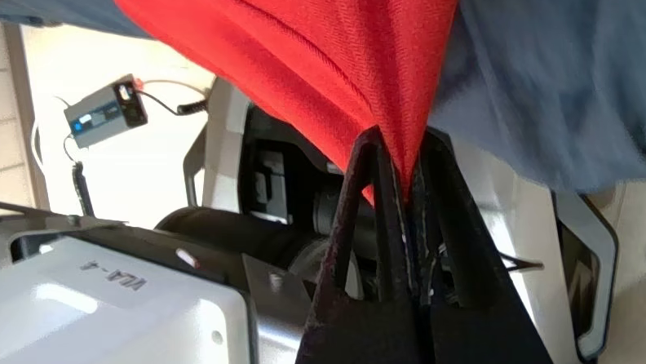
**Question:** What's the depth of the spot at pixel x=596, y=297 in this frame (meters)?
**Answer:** 0.551 meters or so.

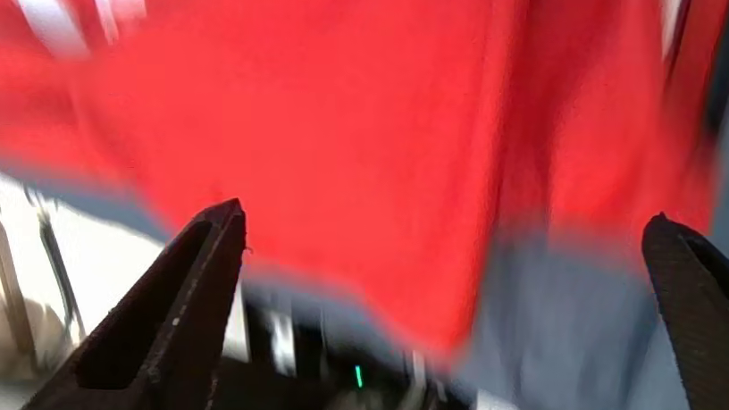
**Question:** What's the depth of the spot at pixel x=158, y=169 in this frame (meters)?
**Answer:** 0.234 meters or so.

